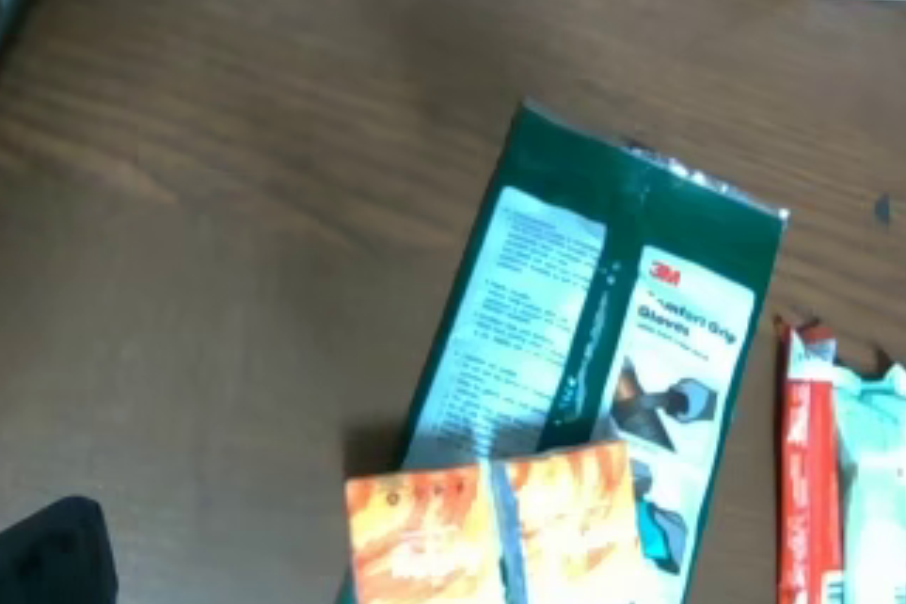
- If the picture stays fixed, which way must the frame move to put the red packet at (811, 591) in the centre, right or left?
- Right.
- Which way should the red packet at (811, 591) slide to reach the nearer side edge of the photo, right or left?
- Right.
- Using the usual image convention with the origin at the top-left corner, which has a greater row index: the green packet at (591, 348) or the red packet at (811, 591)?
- The red packet.
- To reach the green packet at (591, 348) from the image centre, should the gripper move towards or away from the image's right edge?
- Towards.
